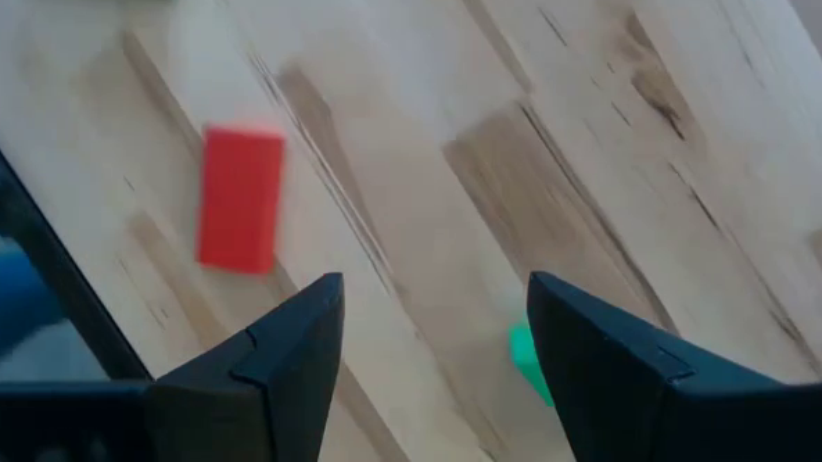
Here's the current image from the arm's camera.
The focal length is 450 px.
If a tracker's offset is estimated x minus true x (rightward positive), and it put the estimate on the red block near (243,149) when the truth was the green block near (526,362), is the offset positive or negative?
negative
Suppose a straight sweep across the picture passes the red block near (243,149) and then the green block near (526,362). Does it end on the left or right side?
right
